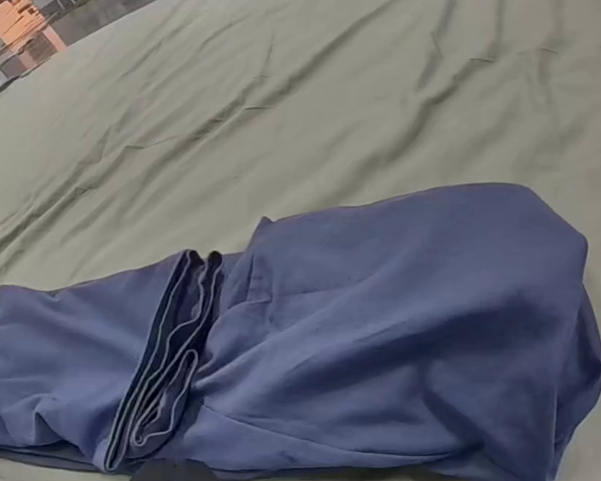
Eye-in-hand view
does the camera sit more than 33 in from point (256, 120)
nope
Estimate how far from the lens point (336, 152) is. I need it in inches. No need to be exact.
13 in
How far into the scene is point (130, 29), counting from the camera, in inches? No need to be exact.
34 in
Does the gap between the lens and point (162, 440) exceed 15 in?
nope
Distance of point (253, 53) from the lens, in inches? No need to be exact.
20 in
